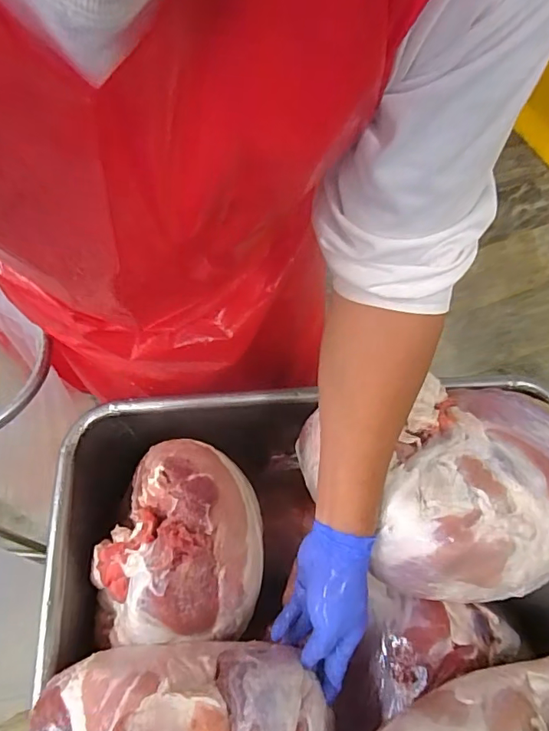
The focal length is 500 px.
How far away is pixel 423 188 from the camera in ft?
1.00

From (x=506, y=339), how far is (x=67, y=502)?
1.35 meters

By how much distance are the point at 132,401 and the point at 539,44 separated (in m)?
0.56

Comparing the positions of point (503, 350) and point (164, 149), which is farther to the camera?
point (503, 350)

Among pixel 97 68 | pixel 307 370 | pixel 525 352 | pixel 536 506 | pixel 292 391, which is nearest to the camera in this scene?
pixel 97 68

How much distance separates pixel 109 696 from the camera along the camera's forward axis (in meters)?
0.43

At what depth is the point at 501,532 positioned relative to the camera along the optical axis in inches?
18.04

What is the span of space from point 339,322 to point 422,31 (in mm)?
237

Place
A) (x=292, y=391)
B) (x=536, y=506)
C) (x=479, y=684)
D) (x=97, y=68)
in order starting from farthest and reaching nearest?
(x=292, y=391) > (x=536, y=506) > (x=479, y=684) > (x=97, y=68)

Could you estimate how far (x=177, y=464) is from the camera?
59.8 cm

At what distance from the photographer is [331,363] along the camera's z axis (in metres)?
0.45

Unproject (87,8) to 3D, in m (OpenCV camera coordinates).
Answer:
(-0.058, -0.110, 0.162)

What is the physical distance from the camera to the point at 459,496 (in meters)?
0.47

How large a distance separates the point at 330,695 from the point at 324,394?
30.3 centimetres

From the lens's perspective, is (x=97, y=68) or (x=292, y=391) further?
(x=292, y=391)

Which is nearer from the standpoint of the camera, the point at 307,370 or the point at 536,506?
the point at 536,506

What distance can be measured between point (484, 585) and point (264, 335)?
412 mm

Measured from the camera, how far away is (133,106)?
0.22 meters

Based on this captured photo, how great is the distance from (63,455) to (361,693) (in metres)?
0.46

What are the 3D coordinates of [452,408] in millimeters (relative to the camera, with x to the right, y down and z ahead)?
(206, 51, 577)

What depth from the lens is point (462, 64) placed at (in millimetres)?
249

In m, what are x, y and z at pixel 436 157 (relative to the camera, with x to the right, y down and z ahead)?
(0.091, -0.116, 0.289)

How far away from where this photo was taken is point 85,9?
0.16 m
